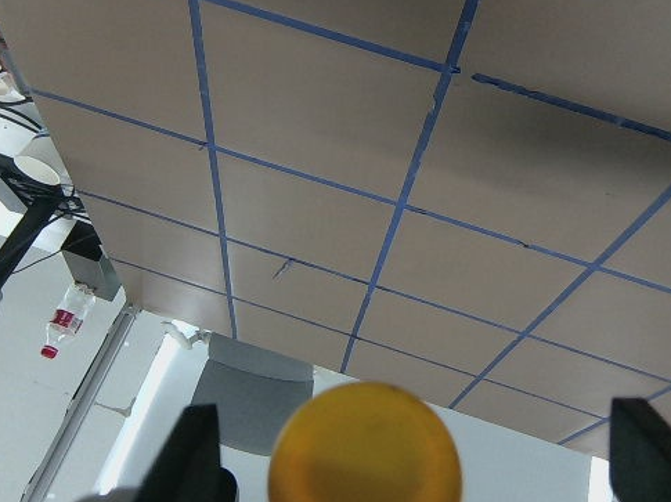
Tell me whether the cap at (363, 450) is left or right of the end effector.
Left.
